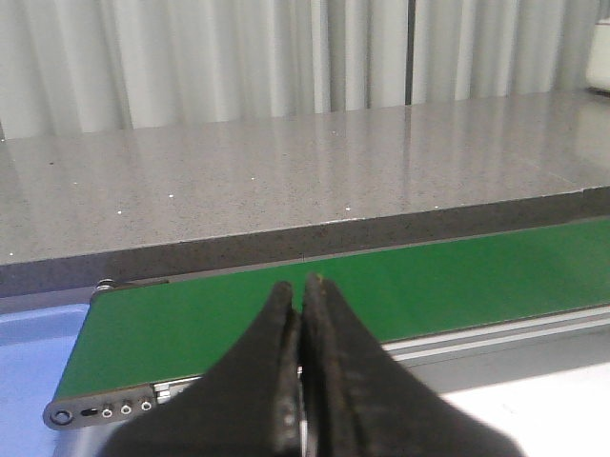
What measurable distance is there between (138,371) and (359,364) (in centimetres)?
35.8

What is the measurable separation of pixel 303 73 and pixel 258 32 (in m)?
0.146

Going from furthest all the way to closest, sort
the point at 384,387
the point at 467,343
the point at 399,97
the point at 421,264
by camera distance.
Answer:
1. the point at 399,97
2. the point at 421,264
3. the point at 467,343
4. the point at 384,387

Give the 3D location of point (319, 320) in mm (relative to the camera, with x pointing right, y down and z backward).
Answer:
(3, 23, -93)

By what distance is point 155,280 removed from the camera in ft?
1.817

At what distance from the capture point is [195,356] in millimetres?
396

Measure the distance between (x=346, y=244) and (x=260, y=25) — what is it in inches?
28.24

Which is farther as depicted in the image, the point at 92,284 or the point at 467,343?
the point at 92,284

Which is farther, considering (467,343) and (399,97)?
(399,97)

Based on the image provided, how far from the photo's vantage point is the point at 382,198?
0.627 metres

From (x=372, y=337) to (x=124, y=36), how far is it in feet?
3.674

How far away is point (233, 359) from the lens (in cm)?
7.6

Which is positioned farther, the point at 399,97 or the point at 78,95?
the point at 399,97

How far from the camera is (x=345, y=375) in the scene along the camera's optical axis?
71 millimetres

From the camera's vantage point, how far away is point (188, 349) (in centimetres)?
40.4

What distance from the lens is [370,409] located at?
62 millimetres

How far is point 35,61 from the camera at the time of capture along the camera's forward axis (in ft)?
3.439

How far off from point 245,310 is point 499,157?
0.516 meters

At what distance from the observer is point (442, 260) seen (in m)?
0.514

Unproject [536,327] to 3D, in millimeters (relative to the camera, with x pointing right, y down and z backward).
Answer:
(206, 108, -421)

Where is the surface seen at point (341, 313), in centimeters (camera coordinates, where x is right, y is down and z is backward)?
(0.7, 2.1, -9.4)

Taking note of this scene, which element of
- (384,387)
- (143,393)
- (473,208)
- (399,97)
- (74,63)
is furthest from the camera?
(399,97)

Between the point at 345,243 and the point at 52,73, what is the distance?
85.7 centimetres
